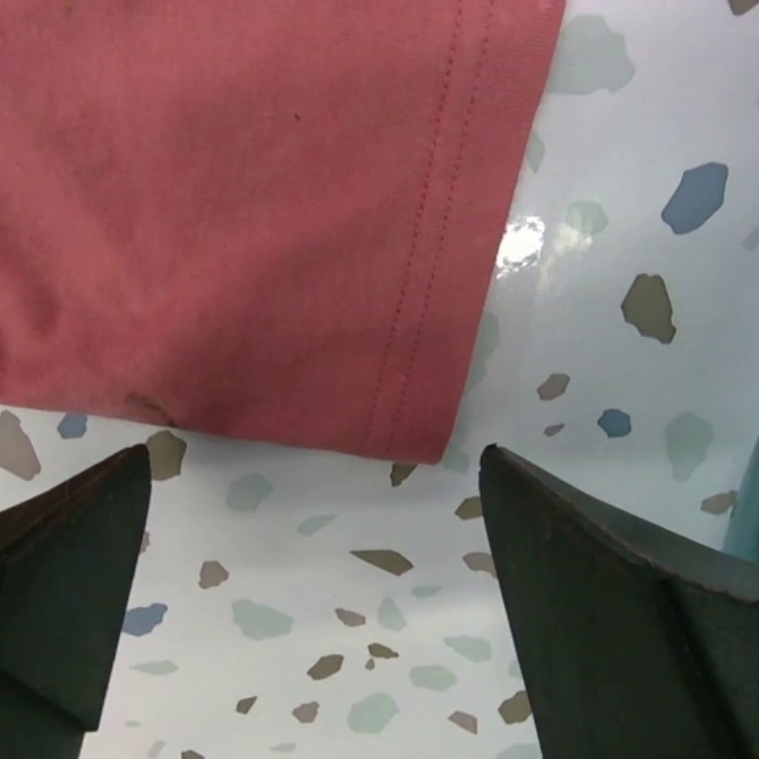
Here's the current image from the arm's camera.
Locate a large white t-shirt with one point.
No large white t-shirt visible
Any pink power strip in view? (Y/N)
N
